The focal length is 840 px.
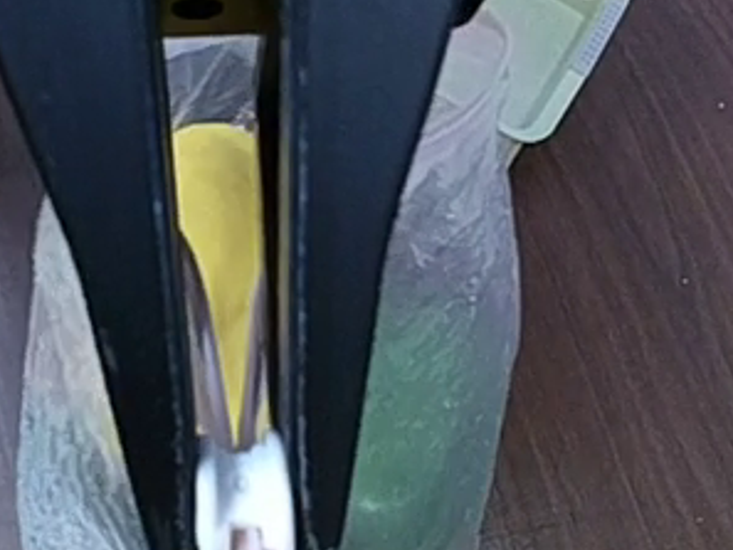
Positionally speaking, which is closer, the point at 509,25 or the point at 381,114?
the point at 381,114

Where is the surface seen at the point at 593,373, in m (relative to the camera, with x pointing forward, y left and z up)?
(0.472, -0.131, -0.058)

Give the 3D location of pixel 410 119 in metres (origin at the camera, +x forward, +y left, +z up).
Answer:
(0.072, -0.004, 0.013)

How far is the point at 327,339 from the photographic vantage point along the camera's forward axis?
0.08 m

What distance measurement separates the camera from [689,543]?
43.6 cm

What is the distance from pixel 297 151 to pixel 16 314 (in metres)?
0.41

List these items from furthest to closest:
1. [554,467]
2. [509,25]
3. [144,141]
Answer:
1. [509,25]
2. [554,467]
3. [144,141]

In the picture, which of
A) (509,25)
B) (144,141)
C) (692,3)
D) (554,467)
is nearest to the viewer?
(144,141)

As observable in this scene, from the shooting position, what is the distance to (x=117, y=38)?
6.4 cm

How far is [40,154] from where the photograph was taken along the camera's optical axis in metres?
0.07

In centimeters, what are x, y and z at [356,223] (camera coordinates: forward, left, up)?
(7.3, 0.1, 0.5)

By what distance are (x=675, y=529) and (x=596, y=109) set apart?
0.914ft

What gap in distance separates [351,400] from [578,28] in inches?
21.91

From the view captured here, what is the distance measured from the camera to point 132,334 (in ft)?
0.23

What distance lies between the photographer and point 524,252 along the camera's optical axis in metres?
0.50

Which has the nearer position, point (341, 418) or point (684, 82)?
point (341, 418)

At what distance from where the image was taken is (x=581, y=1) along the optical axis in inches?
22.67

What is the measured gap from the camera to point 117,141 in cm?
6.7

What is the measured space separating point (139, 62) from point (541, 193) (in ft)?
1.55

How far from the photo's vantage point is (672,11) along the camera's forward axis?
1.994 feet

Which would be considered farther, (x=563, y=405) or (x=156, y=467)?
(x=563, y=405)

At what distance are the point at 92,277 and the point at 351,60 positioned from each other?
0.095 ft
